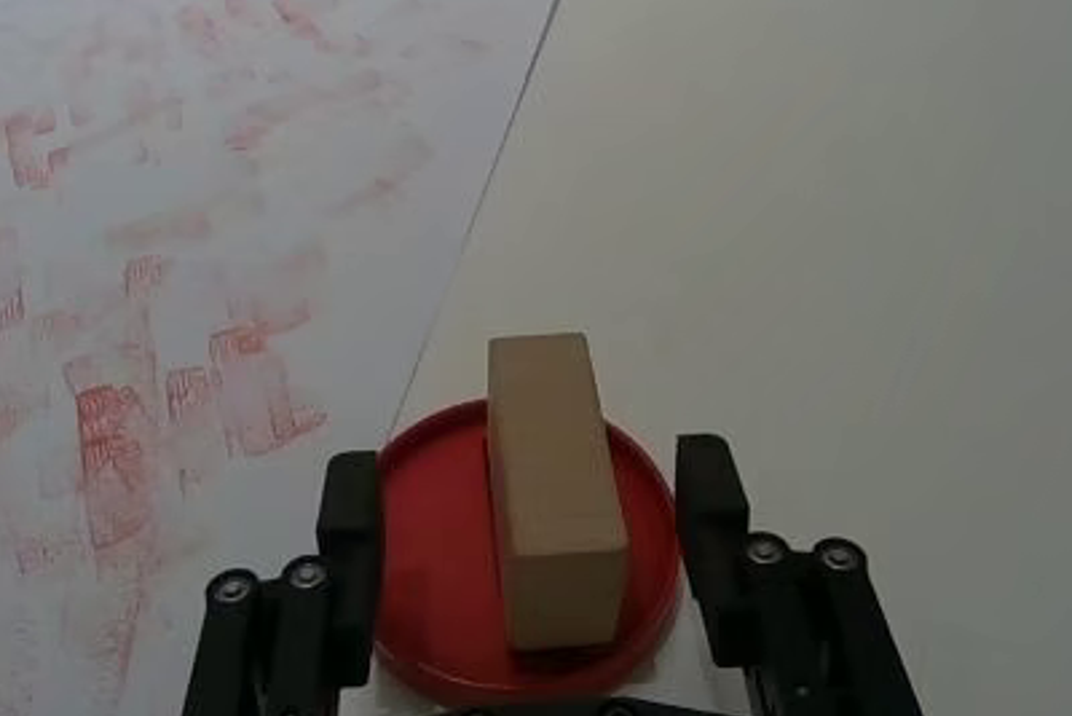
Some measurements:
the stamp @ (556,484) ↔ the paper @ (52,266) distance (centimetres)	17
the stamp width, estimated (centimetres)	2
the stamp tip-to-tip length (centimetres)	5
